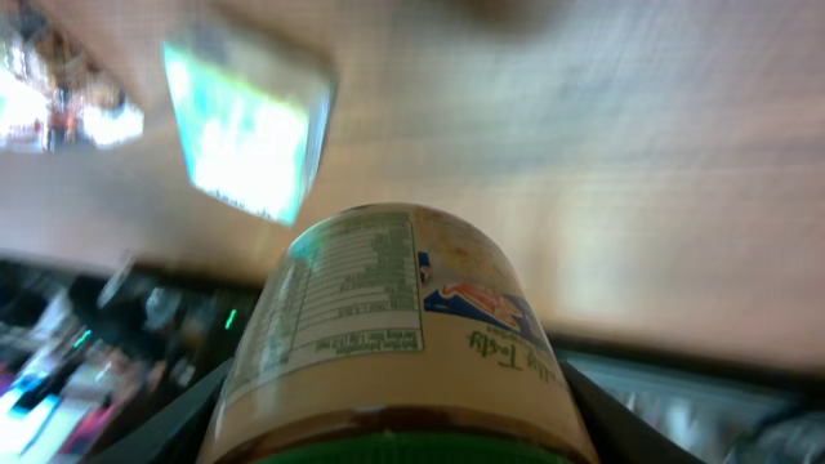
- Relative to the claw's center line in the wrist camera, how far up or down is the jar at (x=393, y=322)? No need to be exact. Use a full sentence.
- Aligning the fingers with the jar at (x=393, y=322), as seen in the wrist camera, takes a vertical move of 3 cm up.
